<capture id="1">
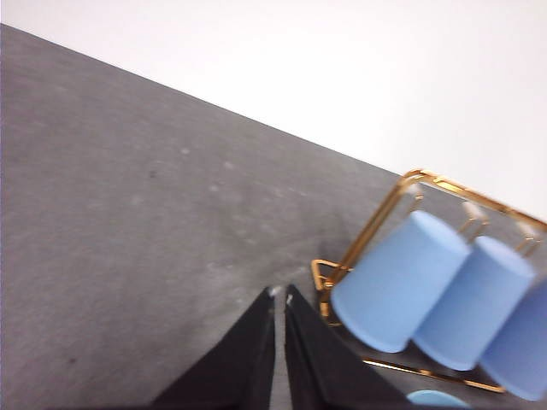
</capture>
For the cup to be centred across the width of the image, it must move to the left.
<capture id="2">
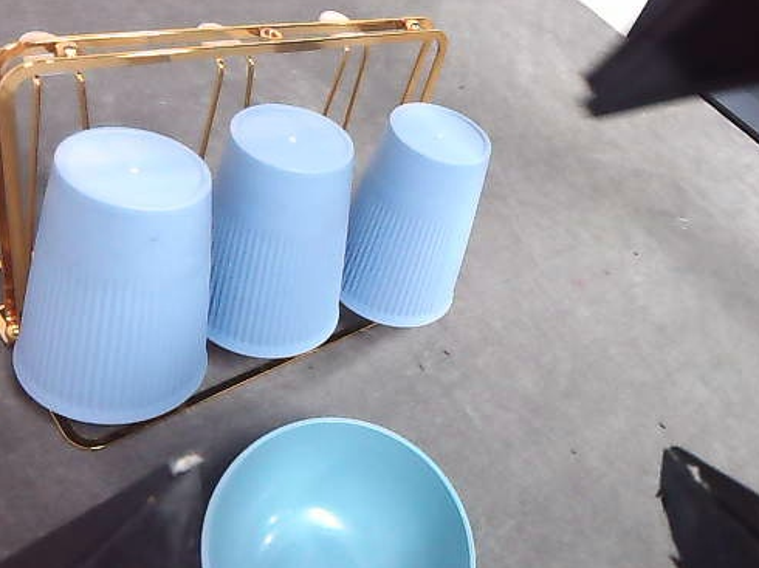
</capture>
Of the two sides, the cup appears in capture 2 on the left.
